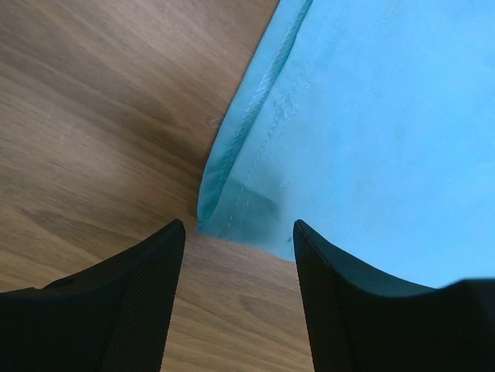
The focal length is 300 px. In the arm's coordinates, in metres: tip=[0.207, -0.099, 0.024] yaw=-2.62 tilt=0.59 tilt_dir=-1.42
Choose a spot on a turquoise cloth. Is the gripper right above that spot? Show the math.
Turquoise cloth: at (356, 132)
Where the gripper would land: (232, 218)
Gap right in the image ≈ 0.067 m
Gap up in the image ≈ 0.043 m
Image right, in the arm's axes = (cos(yaw), sin(yaw)) = (cos(-2.62), sin(-2.62)) = (-0.867, -0.498)
Image up, in the arm's axes = (-sin(yaw), cos(yaw)) = (0.498, -0.867)
Move = gap right × image right + gap up × image up = 0.067 × (-0.867, -0.498) + 0.043 × (0.498, -0.867) = (-0.037, -0.071) m
Goal = tip + move = (0.207, -0.099) + (-0.037, -0.071) = (0.170, -0.170) m
Distance to move = √((-0.037)² + (-0.071)²) = 0.080 m
Lined up (within 0.02 m)? 0.080 ≥ 0.02, so no
